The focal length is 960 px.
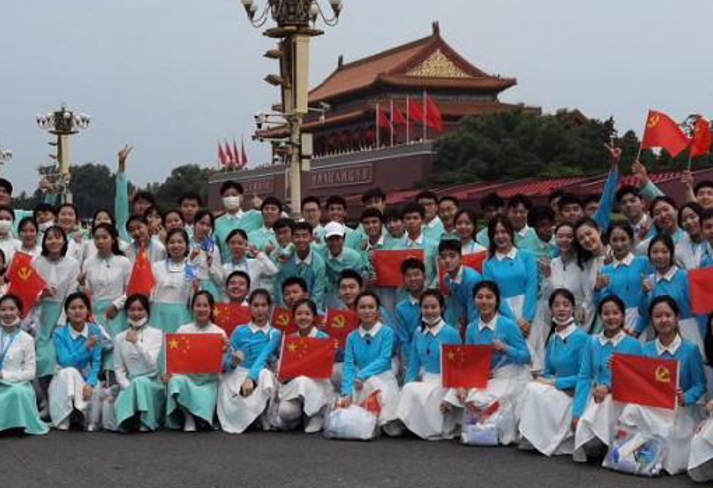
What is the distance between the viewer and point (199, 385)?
7122mm

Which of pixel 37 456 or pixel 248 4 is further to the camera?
pixel 248 4

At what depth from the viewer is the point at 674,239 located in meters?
6.90

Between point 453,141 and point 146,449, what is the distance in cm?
2898

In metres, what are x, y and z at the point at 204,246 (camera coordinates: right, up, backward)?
(-1.29, -0.02, -8.20)

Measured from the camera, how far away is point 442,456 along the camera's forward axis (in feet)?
20.1

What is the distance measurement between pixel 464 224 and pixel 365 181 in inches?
1230

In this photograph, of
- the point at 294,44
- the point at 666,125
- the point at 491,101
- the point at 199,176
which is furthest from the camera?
the point at 199,176

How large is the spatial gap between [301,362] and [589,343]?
84.6 inches

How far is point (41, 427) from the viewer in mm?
6815

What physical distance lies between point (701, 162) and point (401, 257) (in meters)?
25.4

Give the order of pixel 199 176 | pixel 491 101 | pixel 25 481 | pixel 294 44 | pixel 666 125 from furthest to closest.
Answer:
pixel 199 176, pixel 491 101, pixel 294 44, pixel 666 125, pixel 25 481

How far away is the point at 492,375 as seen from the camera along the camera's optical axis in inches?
269

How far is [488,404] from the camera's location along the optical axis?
6529mm

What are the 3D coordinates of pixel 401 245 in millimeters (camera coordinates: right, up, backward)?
(371, -11, -7886)

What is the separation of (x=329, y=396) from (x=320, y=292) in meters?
1.16

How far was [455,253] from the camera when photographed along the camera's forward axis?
23.3ft

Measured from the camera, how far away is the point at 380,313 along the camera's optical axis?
7.39 meters

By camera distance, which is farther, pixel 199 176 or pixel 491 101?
pixel 199 176

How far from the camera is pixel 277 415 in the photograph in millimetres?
7086

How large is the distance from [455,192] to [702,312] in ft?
86.4

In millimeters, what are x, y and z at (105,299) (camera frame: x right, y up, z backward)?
(-2050, -457, -7845)

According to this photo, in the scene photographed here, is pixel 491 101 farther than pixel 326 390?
Yes
